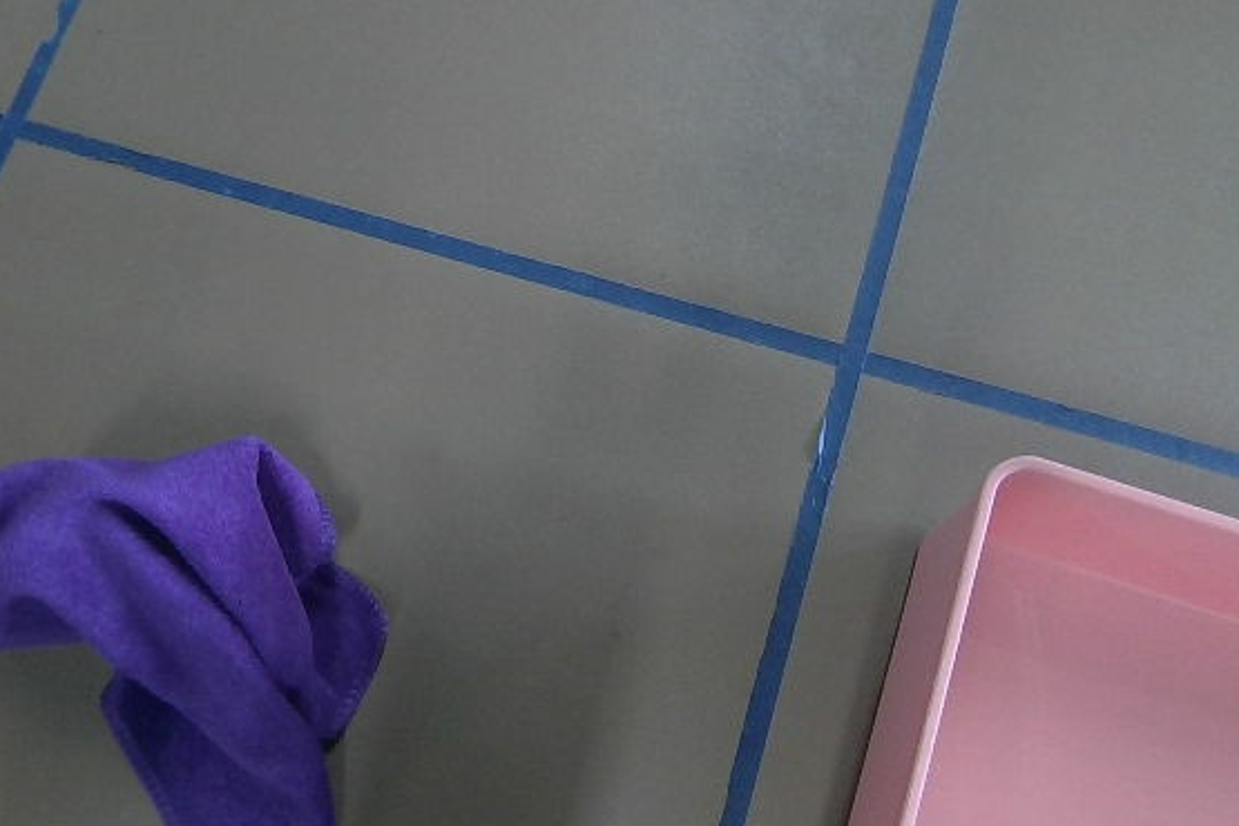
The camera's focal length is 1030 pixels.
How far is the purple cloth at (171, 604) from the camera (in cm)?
37.7
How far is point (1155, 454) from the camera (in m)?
0.42
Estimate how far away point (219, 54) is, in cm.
49.1
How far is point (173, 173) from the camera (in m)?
0.48
